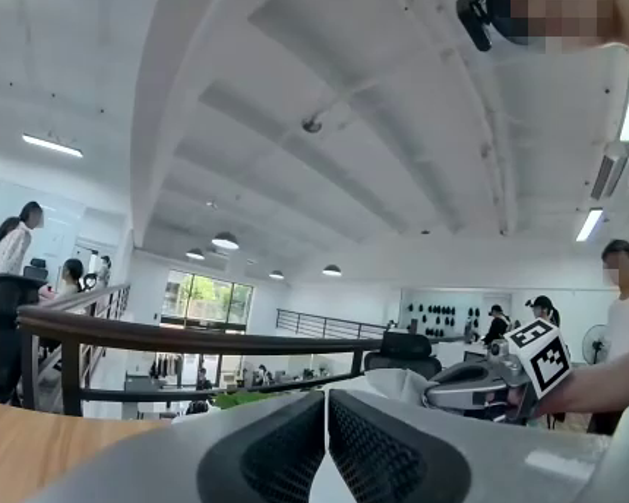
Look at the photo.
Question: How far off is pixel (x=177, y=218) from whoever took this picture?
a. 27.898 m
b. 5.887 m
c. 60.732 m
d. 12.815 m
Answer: b

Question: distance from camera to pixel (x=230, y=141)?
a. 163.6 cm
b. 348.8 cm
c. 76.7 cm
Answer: b

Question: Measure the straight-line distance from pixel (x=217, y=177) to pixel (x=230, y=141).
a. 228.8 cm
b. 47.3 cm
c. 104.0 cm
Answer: c

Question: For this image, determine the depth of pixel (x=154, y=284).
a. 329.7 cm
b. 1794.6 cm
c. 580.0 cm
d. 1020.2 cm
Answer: c

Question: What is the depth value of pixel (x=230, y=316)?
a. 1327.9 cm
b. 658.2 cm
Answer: b

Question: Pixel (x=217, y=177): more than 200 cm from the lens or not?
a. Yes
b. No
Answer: a

